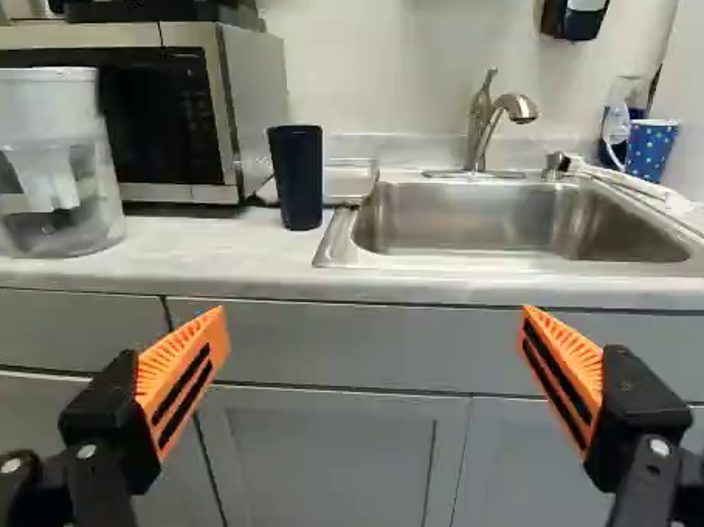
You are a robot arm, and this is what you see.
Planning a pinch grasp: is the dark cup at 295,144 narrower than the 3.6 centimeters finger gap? no
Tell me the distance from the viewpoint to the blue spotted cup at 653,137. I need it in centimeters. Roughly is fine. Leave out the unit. 81
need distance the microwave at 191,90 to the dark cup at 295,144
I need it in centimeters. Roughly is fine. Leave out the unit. 20
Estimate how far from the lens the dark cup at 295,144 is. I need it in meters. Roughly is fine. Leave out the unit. 0.58
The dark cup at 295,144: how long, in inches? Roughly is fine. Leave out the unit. 7
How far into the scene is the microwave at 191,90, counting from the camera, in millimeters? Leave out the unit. 600
